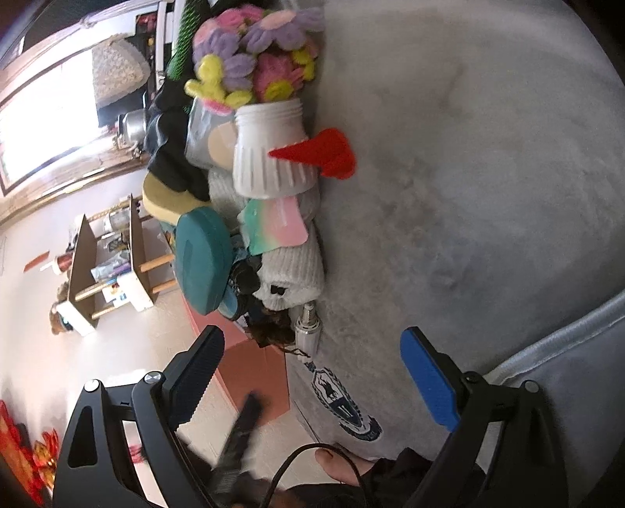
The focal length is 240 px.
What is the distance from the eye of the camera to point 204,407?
56.8 centimetres

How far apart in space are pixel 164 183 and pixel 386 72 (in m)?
0.22

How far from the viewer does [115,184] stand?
116.2cm

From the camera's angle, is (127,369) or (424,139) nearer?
(424,139)

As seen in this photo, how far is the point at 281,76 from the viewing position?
10.3cm

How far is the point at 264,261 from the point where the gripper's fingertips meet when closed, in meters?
0.07

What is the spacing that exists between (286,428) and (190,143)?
67.2cm

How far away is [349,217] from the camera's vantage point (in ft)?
0.48

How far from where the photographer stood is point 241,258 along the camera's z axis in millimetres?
210

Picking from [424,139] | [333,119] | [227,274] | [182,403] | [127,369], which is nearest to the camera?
[182,403]

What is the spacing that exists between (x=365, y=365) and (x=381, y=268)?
105 millimetres

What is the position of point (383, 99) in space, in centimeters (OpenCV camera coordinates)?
(3.6, -7.6, 9.1)

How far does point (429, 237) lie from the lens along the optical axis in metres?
0.10

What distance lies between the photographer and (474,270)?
0.285 feet

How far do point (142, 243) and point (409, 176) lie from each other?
3.788 ft

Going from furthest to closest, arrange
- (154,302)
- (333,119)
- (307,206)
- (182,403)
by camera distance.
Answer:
1. (154,302)
2. (307,206)
3. (333,119)
4. (182,403)

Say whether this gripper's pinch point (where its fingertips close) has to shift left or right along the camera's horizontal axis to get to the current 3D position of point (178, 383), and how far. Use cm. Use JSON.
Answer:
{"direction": "left", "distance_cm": 4.6}

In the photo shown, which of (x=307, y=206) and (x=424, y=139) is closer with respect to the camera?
(x=424, y=139)

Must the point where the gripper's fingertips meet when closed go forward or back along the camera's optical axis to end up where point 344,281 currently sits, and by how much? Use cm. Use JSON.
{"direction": "forward", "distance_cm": 4.9}

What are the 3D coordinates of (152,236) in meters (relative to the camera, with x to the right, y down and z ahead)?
(-0.770, -0.110, 1.005)

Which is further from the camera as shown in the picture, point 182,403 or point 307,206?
point 307,206

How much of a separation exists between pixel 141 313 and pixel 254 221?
2.832ft

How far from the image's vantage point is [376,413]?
206 mm

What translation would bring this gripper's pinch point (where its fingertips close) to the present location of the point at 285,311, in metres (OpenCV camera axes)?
(-0.029, 0.031, 0.169)

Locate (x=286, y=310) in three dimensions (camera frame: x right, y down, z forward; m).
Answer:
(-0.026, 0.066, 0.298)

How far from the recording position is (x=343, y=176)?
13.3 centimetres

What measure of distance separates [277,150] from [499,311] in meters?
0.13
